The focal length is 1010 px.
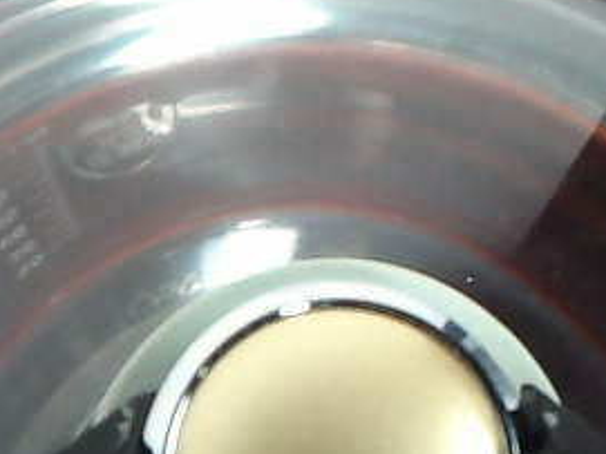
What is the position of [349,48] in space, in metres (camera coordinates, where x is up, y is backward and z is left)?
(0.038, -0.213, -0.010)

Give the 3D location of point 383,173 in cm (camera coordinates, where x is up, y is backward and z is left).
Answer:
(1.2, -21.6, -1.7)

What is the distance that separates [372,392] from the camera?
4.47 inches

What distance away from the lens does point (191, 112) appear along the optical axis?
0.214 m

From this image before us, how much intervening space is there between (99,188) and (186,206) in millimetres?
18

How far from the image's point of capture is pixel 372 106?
0.215 meters

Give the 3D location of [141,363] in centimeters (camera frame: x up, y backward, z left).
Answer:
(-1.9, -14.2, 2.2)

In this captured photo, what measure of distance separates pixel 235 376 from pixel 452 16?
120mm

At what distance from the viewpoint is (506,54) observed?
210mm

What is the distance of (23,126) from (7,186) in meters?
0.013

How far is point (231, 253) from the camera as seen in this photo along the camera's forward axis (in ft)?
0.708

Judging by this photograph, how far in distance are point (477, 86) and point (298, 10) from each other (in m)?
0.041

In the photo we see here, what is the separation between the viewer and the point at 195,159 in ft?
0.707

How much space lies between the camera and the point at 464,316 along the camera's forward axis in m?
0.130

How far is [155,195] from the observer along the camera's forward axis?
0.215 meters

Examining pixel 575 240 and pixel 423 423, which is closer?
pixel 423 423

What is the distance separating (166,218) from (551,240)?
0.081 metres

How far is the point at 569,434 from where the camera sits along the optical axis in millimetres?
114

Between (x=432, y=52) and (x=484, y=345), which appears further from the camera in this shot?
(x=432, y=52)

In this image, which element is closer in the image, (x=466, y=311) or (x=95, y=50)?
(x=466, y=311)

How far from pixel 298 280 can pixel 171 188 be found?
3.89 inches
